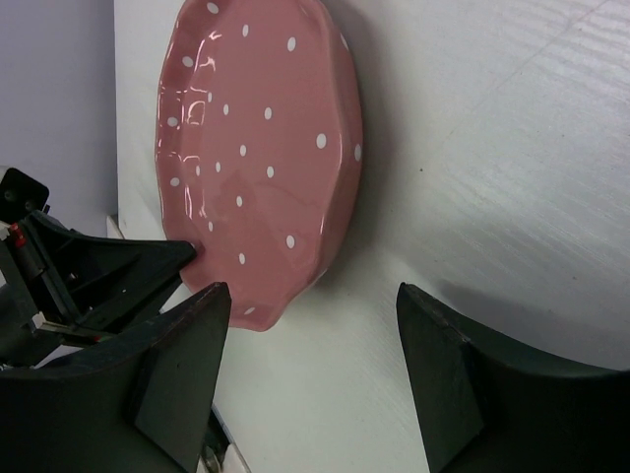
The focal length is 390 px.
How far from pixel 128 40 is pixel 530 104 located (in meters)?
0.40

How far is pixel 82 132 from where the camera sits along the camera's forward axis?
0.50 meters

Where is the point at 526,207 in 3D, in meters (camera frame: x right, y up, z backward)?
(0.070, 0.009, -0.126)

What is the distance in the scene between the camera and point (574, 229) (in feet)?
0.38

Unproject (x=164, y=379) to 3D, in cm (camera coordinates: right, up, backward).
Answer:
(-3.3, -3.3, -8.7)

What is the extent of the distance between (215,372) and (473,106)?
4.96 inches

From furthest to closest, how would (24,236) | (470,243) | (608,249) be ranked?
(24,236) → (470,243) → (608,249)

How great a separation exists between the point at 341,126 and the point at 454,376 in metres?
0.10

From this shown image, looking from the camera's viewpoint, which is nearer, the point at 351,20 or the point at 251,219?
the point at 351,20

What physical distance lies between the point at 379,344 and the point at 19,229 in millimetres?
254

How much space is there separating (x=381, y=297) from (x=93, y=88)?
469 mm

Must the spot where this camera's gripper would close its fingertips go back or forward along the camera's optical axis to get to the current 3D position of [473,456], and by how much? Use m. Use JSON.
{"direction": "back", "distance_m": 0.072}

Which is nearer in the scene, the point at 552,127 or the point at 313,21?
the point at 552,127

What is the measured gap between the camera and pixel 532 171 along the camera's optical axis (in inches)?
4.84

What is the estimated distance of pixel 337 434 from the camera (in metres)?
0.23

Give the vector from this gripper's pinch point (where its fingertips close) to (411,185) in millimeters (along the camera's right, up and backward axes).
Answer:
(41, 41, -10)

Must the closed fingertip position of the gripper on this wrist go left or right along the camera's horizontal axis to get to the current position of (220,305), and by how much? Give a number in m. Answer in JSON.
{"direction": "left", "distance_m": 0.032}

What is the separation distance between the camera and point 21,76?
1.398ft

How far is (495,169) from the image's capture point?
0.13 metres

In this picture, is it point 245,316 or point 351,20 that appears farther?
point 245,316

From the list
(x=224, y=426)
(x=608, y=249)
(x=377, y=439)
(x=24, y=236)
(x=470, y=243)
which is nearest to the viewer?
(x=608, y=249)

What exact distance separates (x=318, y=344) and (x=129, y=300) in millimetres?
128

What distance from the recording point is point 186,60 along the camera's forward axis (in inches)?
10.19

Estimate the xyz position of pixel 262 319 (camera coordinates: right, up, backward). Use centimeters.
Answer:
(-2.6, -4.4, -20.3)

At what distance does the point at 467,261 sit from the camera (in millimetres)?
146

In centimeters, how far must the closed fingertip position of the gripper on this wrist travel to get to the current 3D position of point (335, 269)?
5.8

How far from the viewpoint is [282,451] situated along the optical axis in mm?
290
